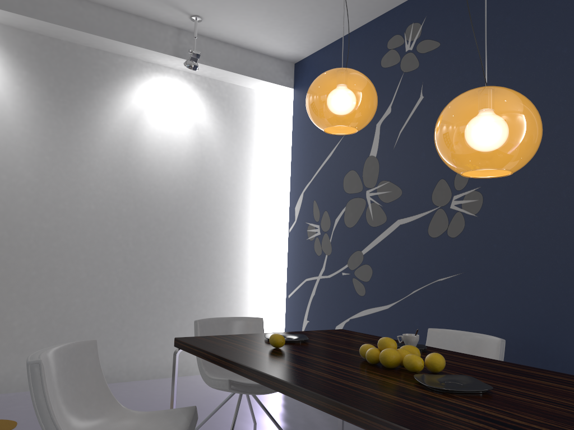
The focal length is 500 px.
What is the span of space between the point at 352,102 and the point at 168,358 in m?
3.67

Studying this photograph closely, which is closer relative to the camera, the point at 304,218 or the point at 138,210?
the point at 138,210

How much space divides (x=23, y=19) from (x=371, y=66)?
10.1ft

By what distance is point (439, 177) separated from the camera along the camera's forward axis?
12.6 ft

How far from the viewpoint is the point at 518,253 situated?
326cm

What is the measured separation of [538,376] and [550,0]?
250 centimetres

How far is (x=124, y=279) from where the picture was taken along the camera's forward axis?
484 cm

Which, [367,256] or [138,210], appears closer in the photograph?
[367,256]

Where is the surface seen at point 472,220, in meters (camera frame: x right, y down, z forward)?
(1.33, 0.04, 3.57)

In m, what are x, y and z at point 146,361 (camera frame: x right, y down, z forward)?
(-1.38, 1.45, 4.90)

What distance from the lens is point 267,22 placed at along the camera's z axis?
479cm

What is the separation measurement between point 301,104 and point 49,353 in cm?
415

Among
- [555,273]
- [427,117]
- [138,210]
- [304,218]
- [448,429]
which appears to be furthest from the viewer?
[304,218]

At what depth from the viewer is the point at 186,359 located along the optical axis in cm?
513

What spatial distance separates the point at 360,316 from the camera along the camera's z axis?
446 cm

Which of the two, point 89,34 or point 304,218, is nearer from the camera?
point 89,34

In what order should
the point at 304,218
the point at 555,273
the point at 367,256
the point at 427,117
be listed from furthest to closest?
the point at 304,218 → the point at 367,256 → the point at 427,117 → the point at 555,273

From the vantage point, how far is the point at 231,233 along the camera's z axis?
551cm

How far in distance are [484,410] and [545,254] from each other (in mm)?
2000

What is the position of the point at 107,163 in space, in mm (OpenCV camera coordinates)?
(-1741, -497, 4816)

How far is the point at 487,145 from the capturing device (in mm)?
1627

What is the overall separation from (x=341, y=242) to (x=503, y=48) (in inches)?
85.3

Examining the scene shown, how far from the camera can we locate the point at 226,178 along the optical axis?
551 cm
